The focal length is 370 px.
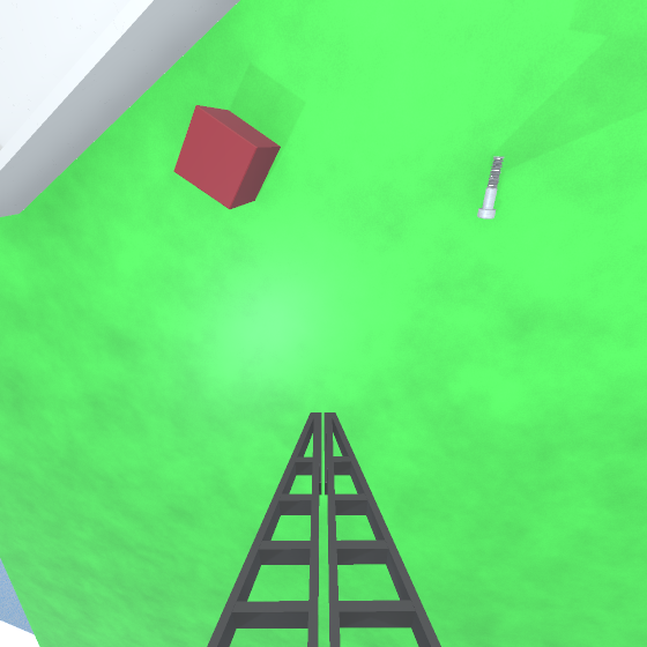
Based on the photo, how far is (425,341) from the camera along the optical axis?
260mm

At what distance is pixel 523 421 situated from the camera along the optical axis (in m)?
0.270

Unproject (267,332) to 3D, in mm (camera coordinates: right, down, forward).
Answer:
(-44, 7, 288)

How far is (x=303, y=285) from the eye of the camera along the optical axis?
26.4 cm

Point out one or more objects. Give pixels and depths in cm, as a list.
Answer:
- block [225,156]: 19.8 cm
- bolt [491,191]: 20.3 cm

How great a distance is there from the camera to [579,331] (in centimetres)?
23.2

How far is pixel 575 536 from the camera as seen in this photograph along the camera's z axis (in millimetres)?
306

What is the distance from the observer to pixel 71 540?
1.721 feet

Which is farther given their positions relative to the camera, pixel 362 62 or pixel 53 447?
pixel 53 447

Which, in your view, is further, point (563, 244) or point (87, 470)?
point (87, 470)

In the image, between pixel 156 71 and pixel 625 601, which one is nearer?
pixel 156 71

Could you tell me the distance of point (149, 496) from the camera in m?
0.428

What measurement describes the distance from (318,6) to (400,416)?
0.270 metres

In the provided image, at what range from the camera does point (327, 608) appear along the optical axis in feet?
1.457

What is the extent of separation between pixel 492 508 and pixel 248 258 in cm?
29.1

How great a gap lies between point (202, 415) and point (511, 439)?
0.876 ft

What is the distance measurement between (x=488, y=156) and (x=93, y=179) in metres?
0.267

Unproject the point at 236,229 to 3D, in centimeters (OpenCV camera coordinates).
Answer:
(-6.1, -6.6, 25.7)
